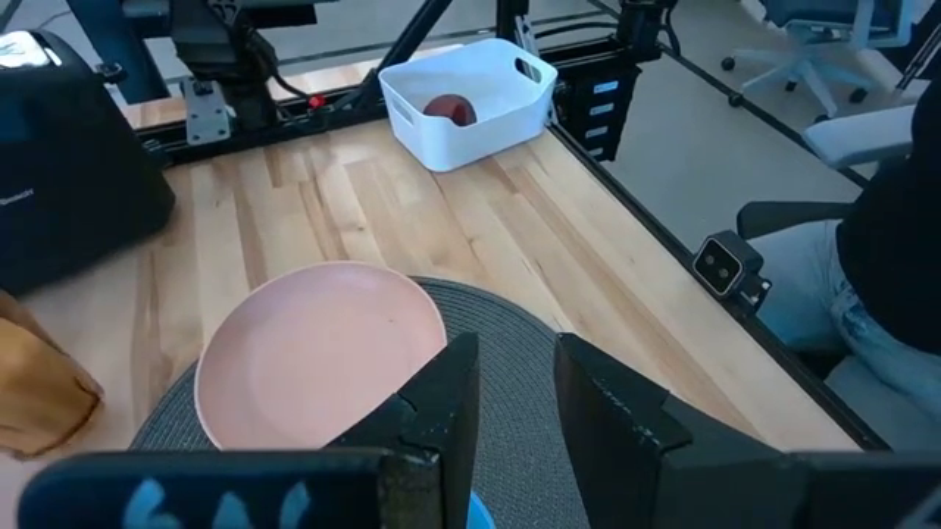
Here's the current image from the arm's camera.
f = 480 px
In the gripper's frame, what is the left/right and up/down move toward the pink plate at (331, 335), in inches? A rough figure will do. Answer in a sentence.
Move the gripper 5 in to the left and 6 in down.
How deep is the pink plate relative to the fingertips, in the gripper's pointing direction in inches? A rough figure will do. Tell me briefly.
I'd say 11 in.
